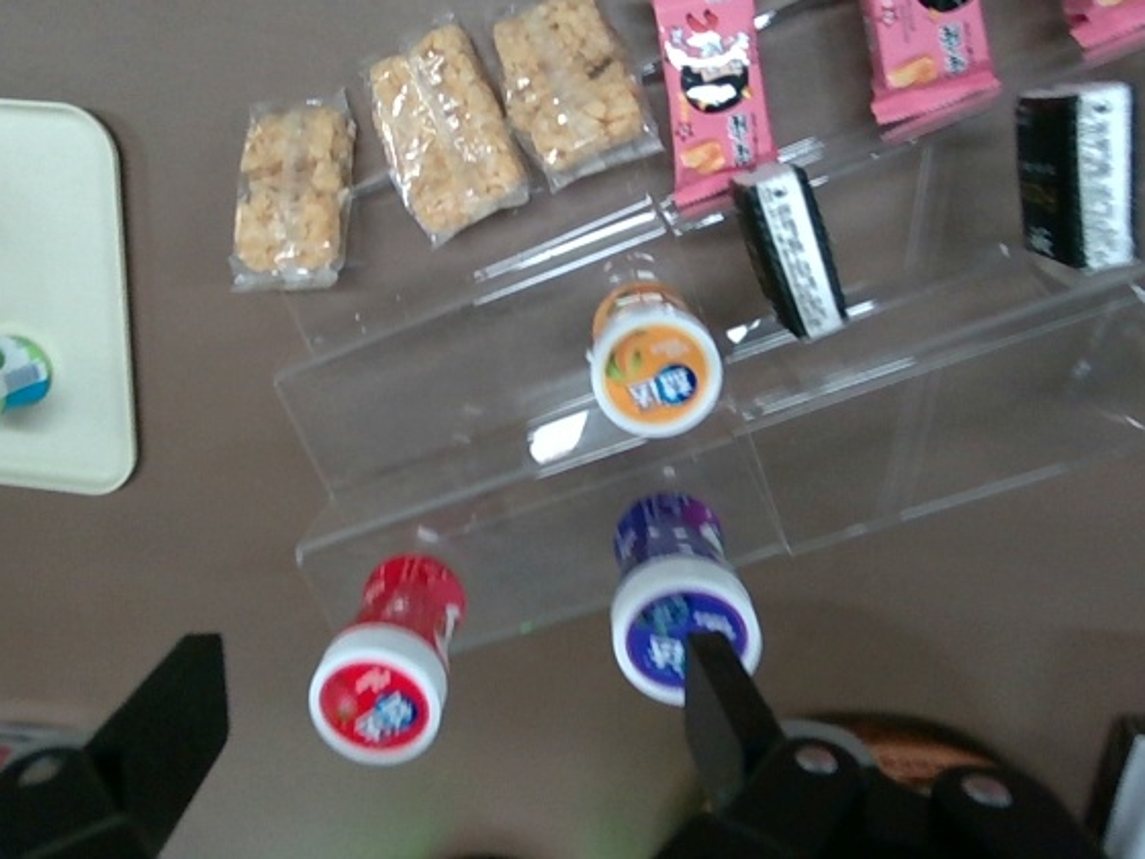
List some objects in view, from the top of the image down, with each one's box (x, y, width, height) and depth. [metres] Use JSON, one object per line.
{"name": "wrapped peanut snack bar", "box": [368, 22, 162, 223], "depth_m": 0.439}
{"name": "wrapped peanut snack bar", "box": [231, 94, 125, 196], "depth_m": 0.455}

